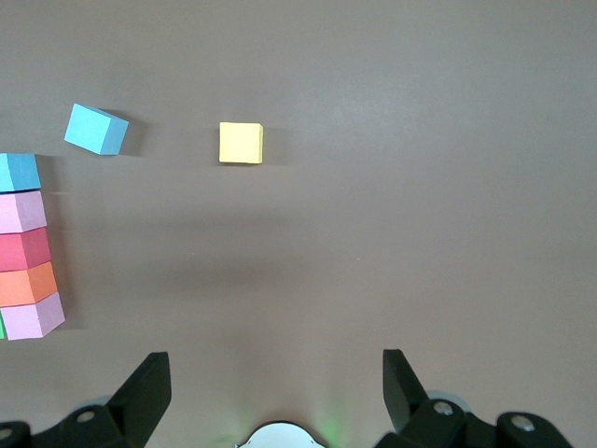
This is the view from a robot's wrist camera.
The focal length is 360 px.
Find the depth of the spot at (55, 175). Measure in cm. 62.5 cm.
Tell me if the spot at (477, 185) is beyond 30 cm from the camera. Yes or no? Yes.
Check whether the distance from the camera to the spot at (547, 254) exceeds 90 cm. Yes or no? No.
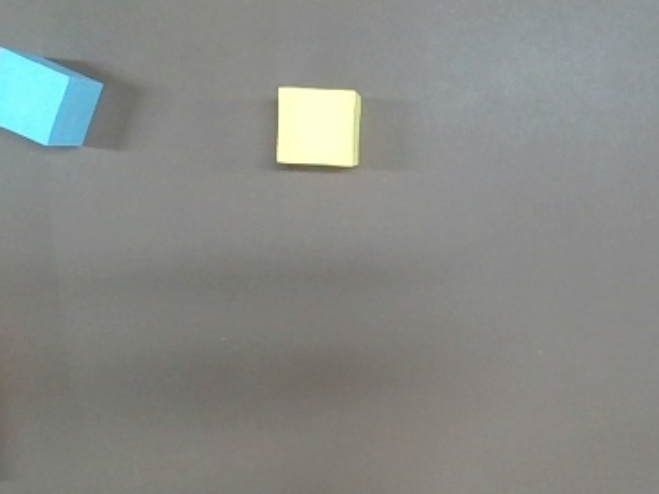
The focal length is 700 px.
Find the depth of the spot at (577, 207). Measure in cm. 60.7 cm.
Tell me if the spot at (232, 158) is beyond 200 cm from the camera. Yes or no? No.
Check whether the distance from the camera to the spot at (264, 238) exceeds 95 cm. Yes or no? No.
